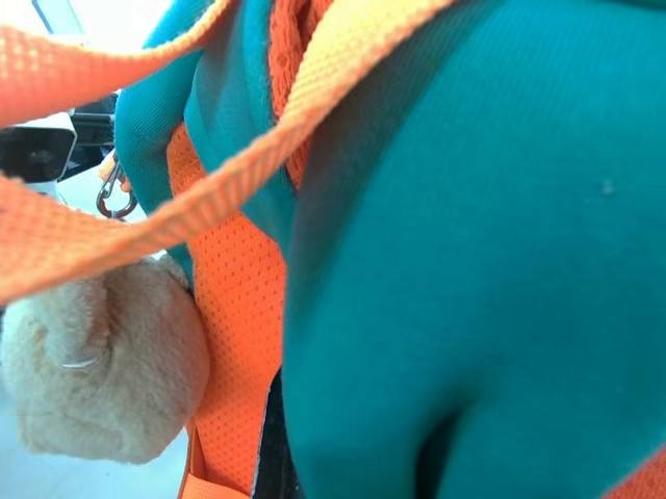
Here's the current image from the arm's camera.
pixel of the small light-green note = not visible
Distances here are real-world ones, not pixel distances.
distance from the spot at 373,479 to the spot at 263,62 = 65mm
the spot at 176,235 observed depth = 57mm
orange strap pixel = 184,215
